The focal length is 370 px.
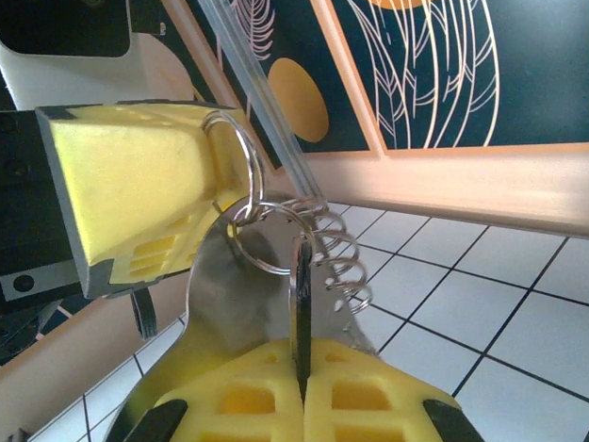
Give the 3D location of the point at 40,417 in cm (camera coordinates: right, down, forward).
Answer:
(-45.5, 35.0, 65.8)

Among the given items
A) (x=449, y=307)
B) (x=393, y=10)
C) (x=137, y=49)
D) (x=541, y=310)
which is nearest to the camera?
(x=137, y=49)

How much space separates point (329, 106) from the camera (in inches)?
27.07

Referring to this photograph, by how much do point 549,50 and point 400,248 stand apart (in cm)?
31.7

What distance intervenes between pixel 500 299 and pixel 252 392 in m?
0.43

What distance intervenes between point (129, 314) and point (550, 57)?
0.75 metres

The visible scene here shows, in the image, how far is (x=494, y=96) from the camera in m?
0.45

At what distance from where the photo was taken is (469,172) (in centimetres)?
54.1

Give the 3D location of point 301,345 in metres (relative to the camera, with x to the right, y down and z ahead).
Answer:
(0.001, 0.026, 0.076)

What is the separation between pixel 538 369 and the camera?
339 millimetres

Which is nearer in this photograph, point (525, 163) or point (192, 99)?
point (525, 163)

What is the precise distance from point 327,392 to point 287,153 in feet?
2.65

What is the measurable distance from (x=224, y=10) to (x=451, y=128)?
0.50 metres

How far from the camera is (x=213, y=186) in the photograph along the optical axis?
82 mm

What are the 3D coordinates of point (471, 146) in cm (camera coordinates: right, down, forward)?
(24.5, -10.3, 51.2)

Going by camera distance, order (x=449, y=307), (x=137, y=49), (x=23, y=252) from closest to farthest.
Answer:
(x=23, y=252)
(x=137, y=49)
(x=449, y=307)

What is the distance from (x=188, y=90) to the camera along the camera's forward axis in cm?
73.6

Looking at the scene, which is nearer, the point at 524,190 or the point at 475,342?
the point at 475,342

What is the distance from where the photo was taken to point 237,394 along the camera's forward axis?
7.1 cm

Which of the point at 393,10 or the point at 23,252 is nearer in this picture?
the point at 23,252

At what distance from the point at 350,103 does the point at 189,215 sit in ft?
1.98

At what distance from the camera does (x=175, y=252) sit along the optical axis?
10.2 cm

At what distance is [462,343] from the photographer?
1.306 feet
